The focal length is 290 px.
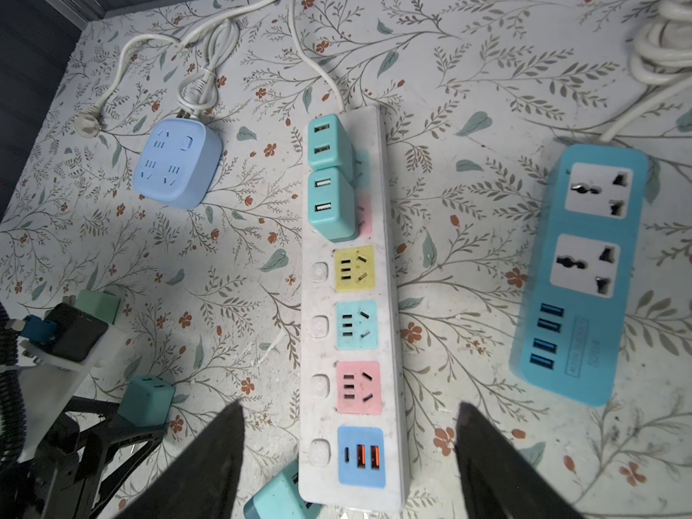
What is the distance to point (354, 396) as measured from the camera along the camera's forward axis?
21.7 centimetres

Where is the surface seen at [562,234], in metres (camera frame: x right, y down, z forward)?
(0.146, -0.016, 0.193)

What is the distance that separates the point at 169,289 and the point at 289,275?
0.510ft

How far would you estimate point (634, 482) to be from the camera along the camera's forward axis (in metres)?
0.179

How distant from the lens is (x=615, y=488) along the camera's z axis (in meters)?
0.182

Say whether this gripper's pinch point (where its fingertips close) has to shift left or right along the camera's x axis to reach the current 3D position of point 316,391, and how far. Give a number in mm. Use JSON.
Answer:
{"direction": "left", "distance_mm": 23}

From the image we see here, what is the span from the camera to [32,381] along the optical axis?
21.2 centimetres

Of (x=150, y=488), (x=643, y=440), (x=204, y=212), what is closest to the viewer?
(x=150, y=488)

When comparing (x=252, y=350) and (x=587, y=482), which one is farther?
(x=252, y=350)

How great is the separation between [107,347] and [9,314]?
0.361 meters

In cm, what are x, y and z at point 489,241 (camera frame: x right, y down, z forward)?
(11.8, -1.4, 23.6)

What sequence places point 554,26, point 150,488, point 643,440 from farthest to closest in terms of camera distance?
point 554,26 > point 643,440 > point 150,488

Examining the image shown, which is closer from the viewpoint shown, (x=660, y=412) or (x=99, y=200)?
(x=660, y=412)

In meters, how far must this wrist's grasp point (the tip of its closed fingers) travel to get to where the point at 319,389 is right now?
0.138

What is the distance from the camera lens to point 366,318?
22.6cm

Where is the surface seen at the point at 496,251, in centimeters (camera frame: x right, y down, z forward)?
(12.1, -0.6, 23.3)

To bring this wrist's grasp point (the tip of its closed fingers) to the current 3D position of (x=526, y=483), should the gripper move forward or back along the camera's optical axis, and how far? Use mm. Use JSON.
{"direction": "back", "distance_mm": 31}

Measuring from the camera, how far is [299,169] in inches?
12.40

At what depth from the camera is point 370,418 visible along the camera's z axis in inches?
8.27

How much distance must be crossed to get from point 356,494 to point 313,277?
0.486ft

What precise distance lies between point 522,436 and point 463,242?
0.136 meters

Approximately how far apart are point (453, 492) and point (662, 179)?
25.9 centimetres

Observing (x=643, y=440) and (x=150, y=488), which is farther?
(x=643, y=440)

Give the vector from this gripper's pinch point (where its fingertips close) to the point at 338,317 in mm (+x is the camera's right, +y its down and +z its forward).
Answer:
(-7, -5, 138)

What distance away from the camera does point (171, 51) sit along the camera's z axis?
1.454 ft

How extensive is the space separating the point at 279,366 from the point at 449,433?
15.3cm

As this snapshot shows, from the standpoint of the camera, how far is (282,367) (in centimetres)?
27.4
